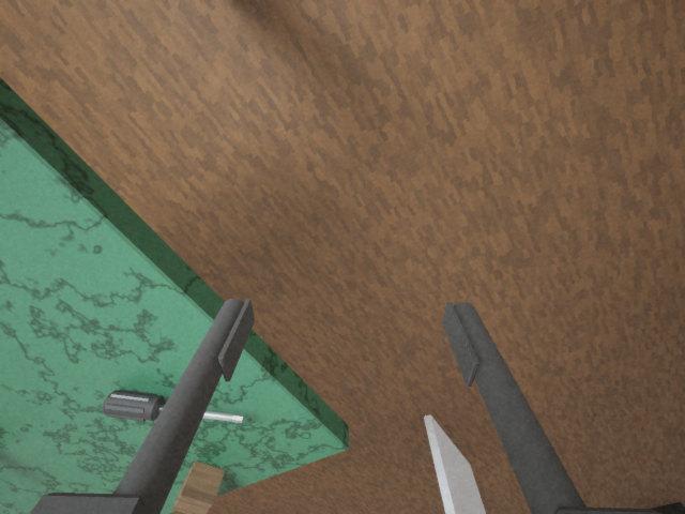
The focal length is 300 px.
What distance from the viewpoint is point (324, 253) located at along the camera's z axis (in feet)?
3.360

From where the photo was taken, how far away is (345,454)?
1561 mm

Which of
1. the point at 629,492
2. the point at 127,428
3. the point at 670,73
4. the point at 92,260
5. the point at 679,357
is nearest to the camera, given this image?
the point at 92,260

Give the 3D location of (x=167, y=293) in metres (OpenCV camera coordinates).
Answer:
(-0.142, 0.030, 0.244)

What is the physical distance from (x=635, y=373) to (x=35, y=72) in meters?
2.284

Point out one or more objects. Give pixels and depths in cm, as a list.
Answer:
- cube [199, 488]: 33.4 cm
- screwdriver [149, 407]: 28.3 cm

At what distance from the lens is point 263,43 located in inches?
29.77

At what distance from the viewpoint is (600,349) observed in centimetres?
118.9

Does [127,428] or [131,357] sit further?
[127,428]

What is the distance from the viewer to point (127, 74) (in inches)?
31.31

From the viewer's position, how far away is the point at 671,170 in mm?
871

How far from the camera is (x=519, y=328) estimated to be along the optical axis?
1.150 meters

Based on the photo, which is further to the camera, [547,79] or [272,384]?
[547,79]

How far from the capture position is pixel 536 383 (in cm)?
128.6

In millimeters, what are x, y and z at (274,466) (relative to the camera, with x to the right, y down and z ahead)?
(-80, 246, 355)

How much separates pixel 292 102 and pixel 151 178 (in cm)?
49.5

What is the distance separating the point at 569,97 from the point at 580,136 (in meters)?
0.113

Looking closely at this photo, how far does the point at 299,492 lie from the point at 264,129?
1941 mm
